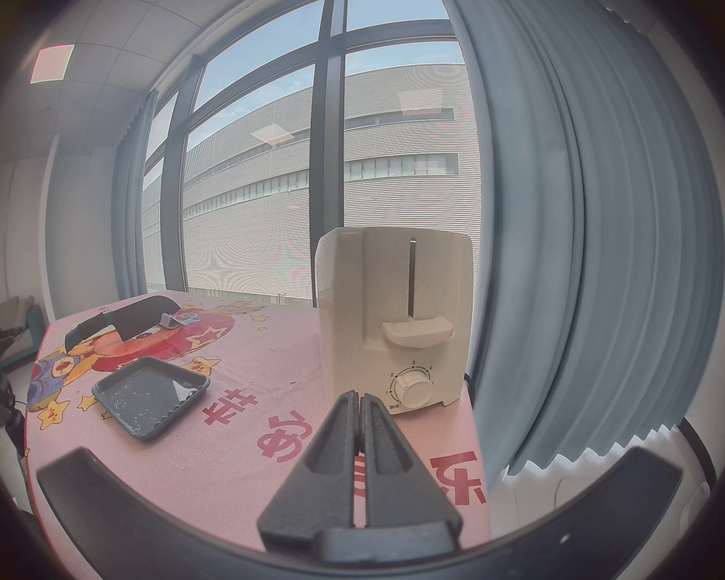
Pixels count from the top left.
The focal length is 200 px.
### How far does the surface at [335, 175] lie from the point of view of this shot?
67.4 centimeters.

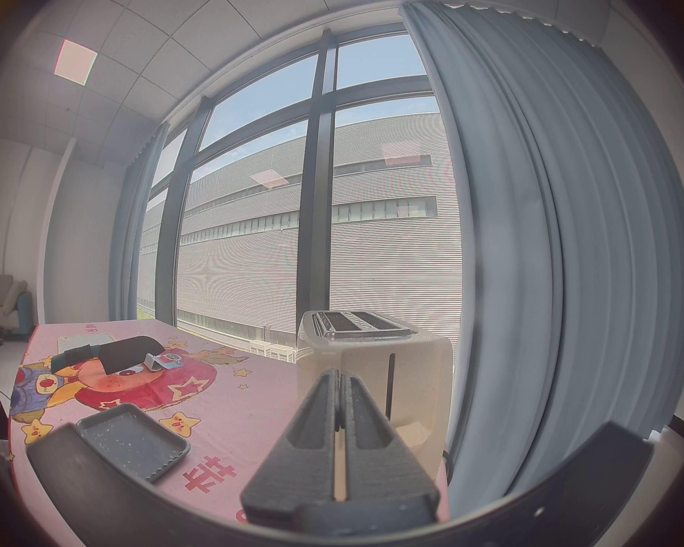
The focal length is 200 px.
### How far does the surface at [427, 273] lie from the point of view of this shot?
64.2 centimeters.

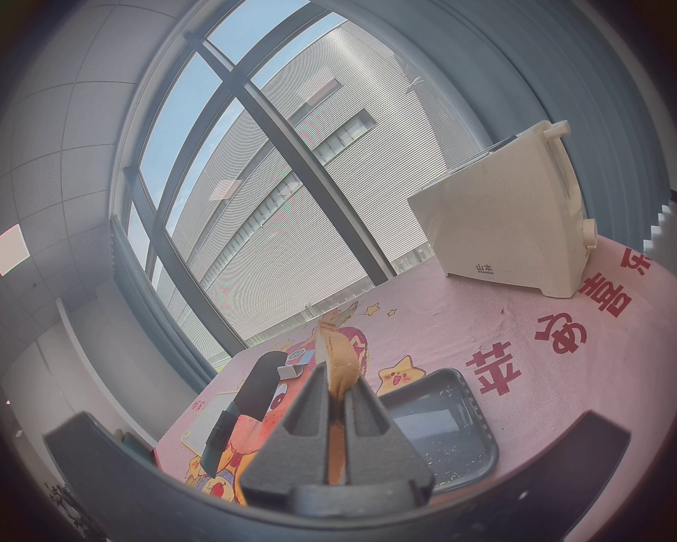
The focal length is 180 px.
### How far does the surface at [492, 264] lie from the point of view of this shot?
17.1 centimeters.

